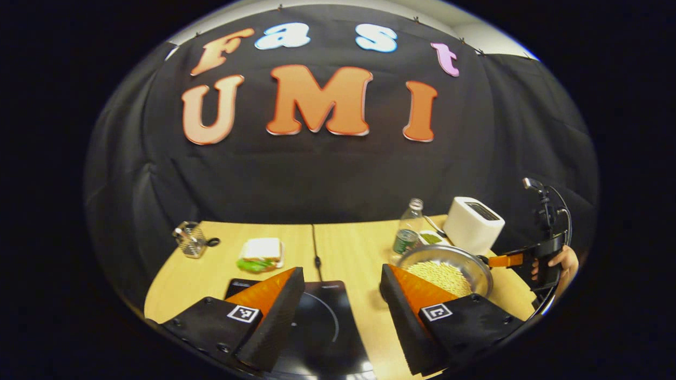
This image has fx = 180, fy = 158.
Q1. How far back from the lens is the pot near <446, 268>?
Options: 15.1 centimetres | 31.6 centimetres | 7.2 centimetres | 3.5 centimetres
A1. 31.6 centimetres

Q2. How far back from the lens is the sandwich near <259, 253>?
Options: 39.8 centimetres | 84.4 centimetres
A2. 39.8 centimetres

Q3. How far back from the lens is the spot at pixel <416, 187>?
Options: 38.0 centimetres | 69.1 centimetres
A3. 69.1 centimetres

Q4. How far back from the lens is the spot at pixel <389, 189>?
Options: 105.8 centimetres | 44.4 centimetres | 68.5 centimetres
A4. 68.5 centimetres

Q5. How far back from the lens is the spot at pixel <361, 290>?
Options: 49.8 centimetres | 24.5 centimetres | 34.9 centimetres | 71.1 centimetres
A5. 34.9 centimetres

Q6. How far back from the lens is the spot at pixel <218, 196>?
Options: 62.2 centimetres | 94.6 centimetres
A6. 62.2 centimetres

